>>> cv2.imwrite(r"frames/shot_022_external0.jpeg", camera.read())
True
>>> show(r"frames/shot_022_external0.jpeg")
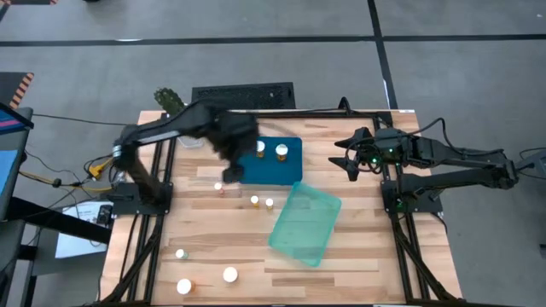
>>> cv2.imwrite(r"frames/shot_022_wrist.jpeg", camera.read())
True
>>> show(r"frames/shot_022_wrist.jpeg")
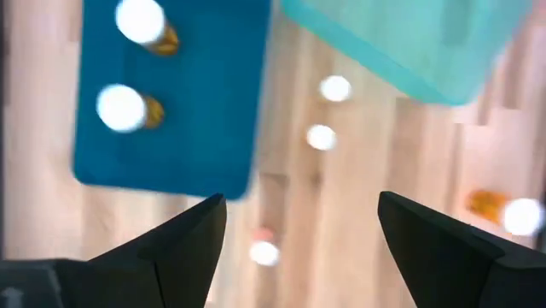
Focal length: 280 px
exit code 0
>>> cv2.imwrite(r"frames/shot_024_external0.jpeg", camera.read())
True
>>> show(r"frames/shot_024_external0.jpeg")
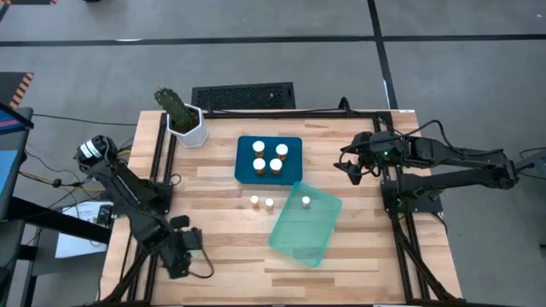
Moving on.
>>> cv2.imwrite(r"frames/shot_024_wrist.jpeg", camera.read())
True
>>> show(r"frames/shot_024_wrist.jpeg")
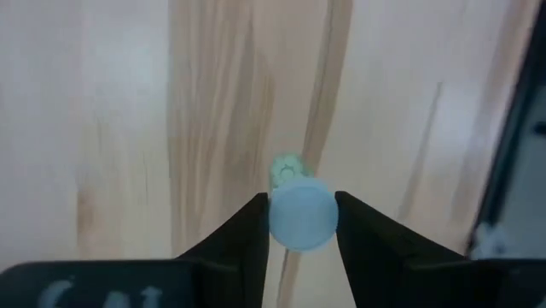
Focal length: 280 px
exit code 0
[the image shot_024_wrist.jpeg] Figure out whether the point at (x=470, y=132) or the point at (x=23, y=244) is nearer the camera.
The point at (x=23, y=244).
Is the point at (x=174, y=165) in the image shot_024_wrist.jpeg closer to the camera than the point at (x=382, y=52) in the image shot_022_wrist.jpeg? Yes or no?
Yes.
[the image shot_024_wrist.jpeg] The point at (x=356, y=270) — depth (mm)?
About 82 mm.
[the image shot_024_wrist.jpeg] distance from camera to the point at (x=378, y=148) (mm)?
About 186 mm.
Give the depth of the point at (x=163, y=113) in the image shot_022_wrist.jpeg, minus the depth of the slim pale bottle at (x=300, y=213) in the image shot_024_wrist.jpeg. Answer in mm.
250 mm.
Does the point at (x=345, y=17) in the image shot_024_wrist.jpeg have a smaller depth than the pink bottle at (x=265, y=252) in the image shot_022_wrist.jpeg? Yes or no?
Yes.
